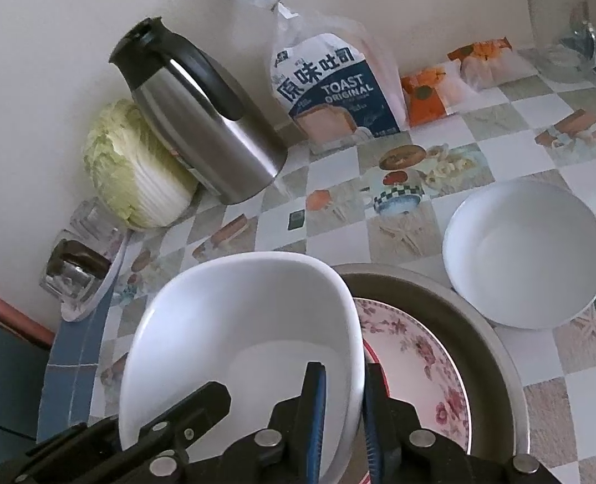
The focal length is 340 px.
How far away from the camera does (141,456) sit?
94mm

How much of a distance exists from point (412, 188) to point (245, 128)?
0.222 meters

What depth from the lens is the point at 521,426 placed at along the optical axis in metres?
0.121

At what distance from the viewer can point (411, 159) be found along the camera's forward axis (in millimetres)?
346

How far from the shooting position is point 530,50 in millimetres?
343

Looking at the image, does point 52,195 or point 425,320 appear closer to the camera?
point 425,320

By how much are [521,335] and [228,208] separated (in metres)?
0.396

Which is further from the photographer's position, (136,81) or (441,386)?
(136,81)

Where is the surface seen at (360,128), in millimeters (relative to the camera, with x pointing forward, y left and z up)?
(386, -71, 136)

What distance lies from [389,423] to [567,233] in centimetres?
19.8

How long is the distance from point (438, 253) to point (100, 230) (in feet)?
2.082

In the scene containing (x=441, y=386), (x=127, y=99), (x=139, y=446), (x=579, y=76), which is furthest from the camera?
(x=127, y=99)

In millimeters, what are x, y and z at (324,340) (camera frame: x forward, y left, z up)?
(165, -13, -49)

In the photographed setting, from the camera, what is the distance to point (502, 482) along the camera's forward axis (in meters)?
0.054

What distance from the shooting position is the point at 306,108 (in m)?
0.370

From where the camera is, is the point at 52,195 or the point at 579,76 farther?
the point at 52,195

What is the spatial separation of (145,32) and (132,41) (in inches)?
0.66

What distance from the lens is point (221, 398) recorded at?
5.87 inches

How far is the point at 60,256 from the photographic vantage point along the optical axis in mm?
525

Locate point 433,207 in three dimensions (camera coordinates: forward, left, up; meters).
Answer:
(0.297, -0.125, 0.034)

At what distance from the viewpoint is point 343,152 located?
0.412 metres

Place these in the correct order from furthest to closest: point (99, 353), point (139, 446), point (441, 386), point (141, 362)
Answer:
1. point (99, 353)
2. point (441, 386)
3. point (141, 362)
4. point (139, 446)

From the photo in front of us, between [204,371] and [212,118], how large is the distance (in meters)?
0.312
